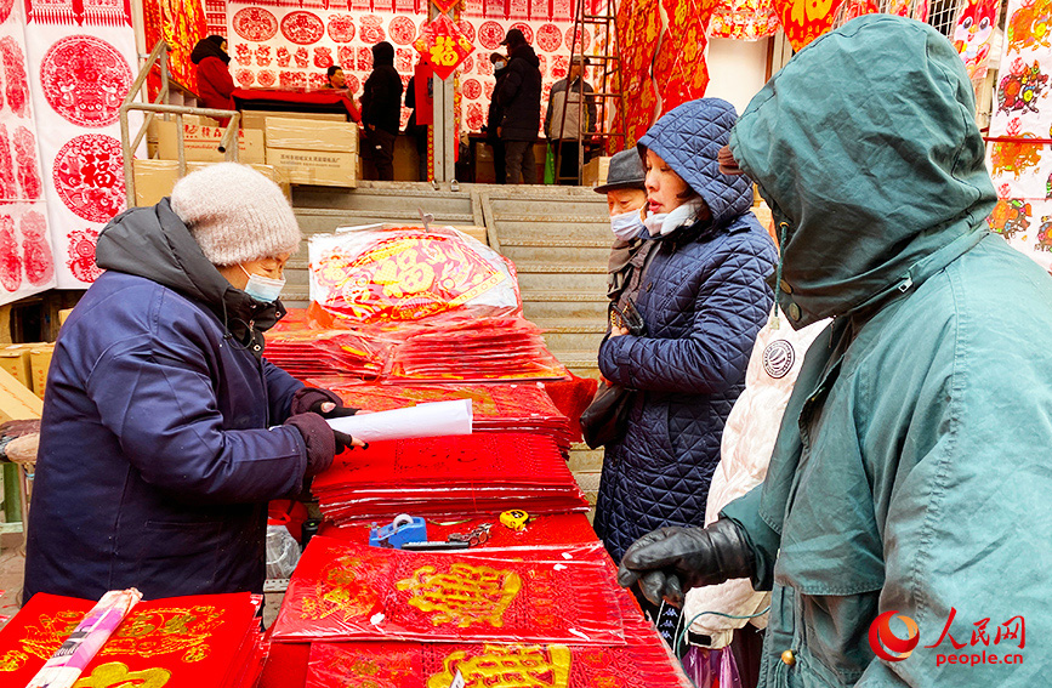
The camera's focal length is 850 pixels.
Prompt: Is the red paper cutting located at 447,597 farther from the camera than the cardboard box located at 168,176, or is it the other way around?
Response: The cardboard box

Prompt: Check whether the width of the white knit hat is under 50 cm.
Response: Yes

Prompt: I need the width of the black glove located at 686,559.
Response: Roughly 11 cm

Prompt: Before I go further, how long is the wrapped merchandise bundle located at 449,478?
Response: Roughly 50 cm

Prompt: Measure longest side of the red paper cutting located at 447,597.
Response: Roughly 52 cm

